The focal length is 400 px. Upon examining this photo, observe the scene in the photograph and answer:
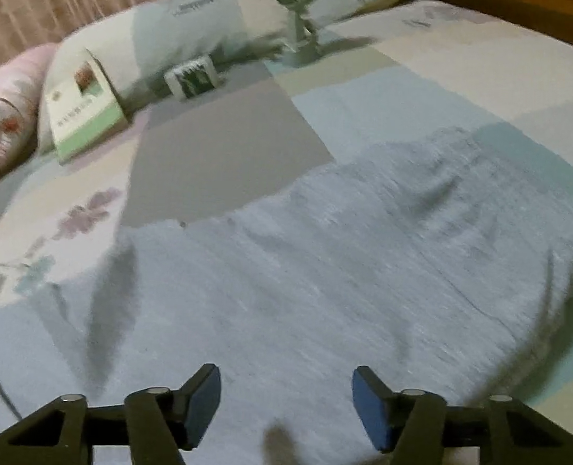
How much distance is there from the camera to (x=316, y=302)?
0.23m

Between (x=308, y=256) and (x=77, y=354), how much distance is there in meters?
0.19

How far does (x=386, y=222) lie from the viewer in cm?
25.1

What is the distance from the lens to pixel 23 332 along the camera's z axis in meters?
0.31

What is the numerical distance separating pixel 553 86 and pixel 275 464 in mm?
472

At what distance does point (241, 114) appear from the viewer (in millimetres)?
530

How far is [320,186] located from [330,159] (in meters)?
0.09

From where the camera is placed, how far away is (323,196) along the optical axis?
0.28m

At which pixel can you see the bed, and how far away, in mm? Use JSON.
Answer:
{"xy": [567, 93], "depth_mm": 343}

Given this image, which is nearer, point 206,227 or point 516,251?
point 516,251

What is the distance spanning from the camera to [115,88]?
74.1 centimetres

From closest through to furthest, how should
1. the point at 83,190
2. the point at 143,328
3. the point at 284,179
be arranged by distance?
the point at 143,328 → the point at 284,179 → the point at 83,190

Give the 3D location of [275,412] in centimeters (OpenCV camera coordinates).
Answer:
(-0.6, 9.1, 18.7)

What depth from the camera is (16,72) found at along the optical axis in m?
0.88

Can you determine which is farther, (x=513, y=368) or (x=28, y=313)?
(x=28, y=313)

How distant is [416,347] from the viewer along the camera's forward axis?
18.9 centimetres

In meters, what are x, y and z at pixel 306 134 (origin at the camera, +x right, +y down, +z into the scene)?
(0.021, -0.108, 0.423)

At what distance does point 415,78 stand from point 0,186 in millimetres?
999
